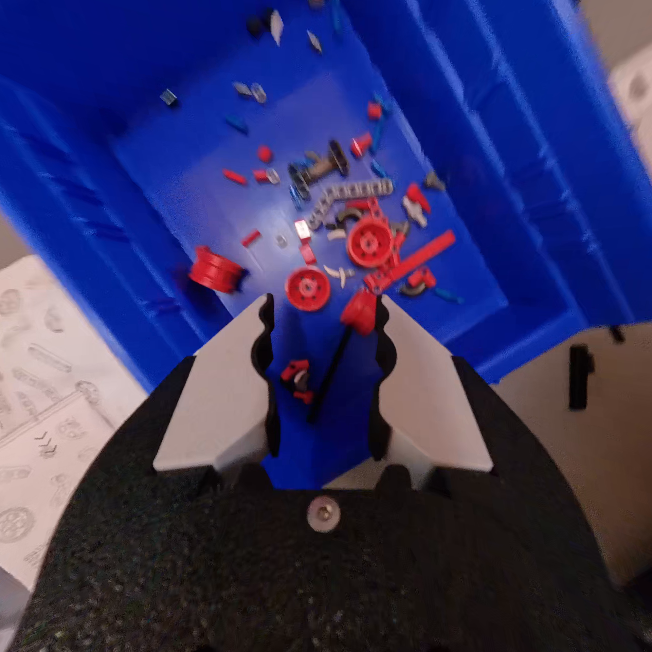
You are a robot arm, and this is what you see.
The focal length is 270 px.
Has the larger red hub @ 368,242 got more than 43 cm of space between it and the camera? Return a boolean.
false
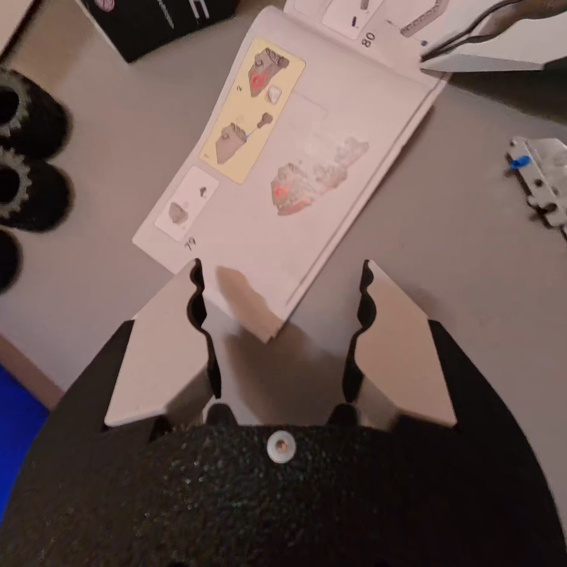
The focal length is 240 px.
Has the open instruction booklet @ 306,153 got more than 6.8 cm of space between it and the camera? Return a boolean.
true
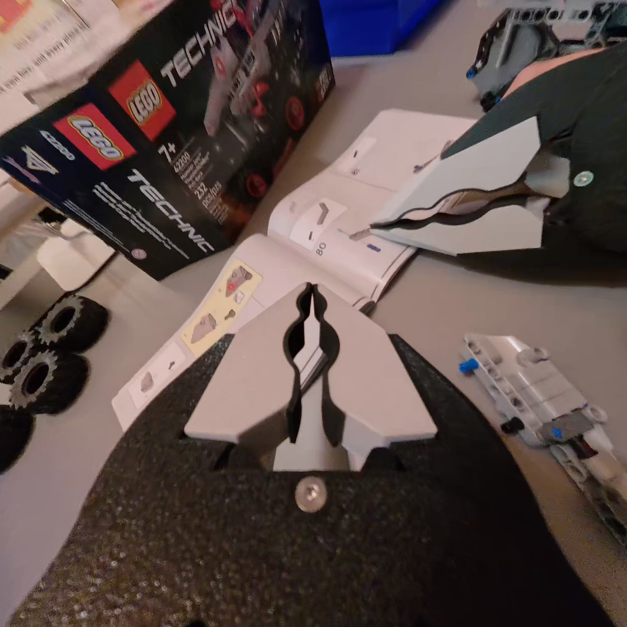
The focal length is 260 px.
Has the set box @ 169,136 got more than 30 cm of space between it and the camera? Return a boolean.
false
